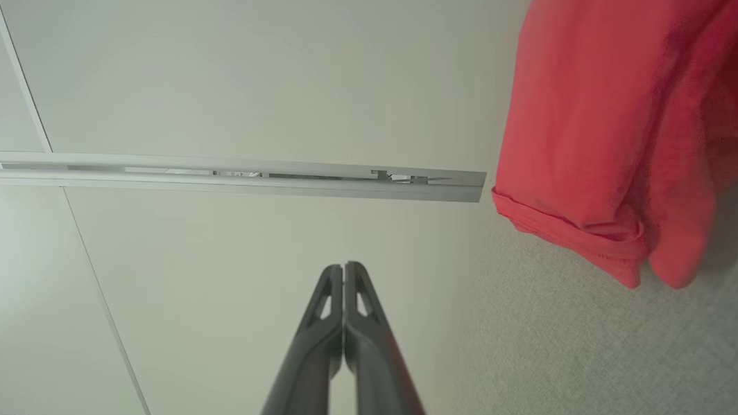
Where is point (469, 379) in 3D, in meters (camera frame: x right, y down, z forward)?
(0.129, 0.220, 0.427)

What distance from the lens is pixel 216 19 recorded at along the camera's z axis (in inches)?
17.26

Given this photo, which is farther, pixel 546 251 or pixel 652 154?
pixel 546 251

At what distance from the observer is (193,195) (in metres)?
0.53

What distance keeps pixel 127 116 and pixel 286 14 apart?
252mm

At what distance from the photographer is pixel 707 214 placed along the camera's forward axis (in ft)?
0.48

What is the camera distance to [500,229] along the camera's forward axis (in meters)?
0.38

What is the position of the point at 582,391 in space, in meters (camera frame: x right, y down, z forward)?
(0.145, 0.125, 0.227)

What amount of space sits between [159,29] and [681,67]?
495mm

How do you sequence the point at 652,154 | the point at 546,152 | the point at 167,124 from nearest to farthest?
the point at 652,154, the point at 546,152, the point at 167,124

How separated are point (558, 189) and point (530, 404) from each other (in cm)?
20.3

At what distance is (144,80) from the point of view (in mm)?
438

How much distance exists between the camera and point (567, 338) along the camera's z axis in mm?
249

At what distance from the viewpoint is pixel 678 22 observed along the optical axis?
13.9 centimetres

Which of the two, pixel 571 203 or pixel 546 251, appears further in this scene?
pixel 546 251

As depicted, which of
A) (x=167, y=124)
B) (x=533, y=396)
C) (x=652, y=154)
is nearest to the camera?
(x=652, y=154)

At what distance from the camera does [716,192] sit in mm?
152

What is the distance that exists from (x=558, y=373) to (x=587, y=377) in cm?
3.3

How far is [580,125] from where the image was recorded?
182 mm

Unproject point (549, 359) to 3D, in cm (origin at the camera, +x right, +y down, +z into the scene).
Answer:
(14.2, 12.0, 26.8)

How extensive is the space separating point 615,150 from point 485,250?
273 millimetres

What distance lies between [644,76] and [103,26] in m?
0.54

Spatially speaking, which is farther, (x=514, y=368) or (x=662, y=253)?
(x=514, y=368)
